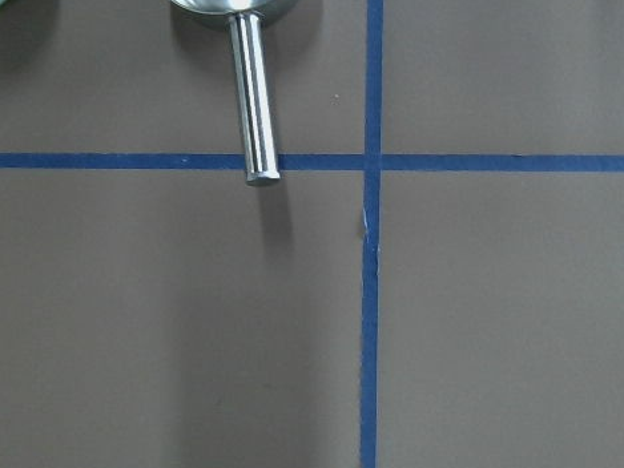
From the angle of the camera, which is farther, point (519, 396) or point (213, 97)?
point (213, 97)

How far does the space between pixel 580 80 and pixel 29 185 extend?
0.351m

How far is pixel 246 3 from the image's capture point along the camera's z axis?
0.360 meters

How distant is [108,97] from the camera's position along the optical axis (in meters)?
0.398

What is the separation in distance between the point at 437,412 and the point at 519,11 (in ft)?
0.816

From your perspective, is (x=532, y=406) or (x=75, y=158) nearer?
(x=532, y=406)

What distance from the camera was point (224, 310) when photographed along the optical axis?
15.22 inches

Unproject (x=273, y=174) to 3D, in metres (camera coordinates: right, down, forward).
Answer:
(-0.020, -0.031, 0.326)

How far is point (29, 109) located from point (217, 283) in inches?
6.61

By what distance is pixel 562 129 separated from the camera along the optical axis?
1.195ft

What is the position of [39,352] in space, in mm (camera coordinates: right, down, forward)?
(-174, 76, 400)

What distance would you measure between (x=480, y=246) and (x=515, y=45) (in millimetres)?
124

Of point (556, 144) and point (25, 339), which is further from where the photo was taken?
point (25, 339)

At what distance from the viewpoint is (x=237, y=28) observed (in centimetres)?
34.2

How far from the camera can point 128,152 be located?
1.298ft

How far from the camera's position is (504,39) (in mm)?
369

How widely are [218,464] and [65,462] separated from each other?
9.9 centimetres

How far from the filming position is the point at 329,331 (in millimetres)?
379

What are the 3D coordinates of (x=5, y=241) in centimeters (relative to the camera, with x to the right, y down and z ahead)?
(-19.8, 0.5, 40.4)

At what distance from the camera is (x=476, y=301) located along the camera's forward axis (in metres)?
0.368

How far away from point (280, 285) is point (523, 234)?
15.1 centimetres
